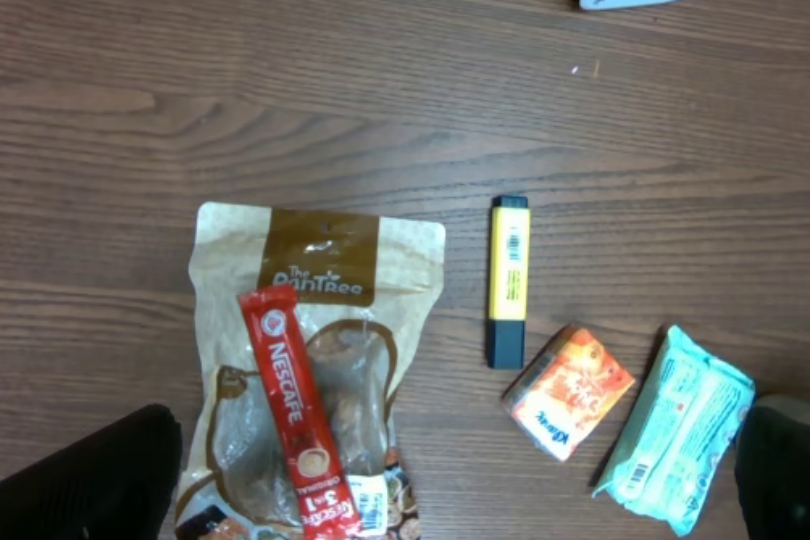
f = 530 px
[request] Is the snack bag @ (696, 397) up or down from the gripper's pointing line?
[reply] In gripper coordinates, pointing straight at the snack bag @ (696, 397) requires the gripper to move down.
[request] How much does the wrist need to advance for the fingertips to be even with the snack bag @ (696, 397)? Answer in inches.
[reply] 8 in in the pointing direction.
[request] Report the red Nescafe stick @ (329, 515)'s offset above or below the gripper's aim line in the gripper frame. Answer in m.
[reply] The gripper should go 0.20 m down.
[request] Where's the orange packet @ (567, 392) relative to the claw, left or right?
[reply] For the orange packet @ (567, 392), it's right.
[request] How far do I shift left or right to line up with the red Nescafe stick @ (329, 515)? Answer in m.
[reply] Close to 0.07 m left.
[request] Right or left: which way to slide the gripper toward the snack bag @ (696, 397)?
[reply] The snack bag @ (696, 397)? right.
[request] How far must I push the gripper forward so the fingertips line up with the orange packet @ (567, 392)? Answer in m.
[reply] It's 0.20 m.
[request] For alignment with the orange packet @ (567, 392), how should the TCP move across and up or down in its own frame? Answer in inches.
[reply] The gripper should go 3 in right and 6 in down.
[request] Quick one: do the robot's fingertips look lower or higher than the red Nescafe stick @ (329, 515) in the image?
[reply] In the image, the robot's fingertips appear higher than the red Nescafe stick @ (329, 515).
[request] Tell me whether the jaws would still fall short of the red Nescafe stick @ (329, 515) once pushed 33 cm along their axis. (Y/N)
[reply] N
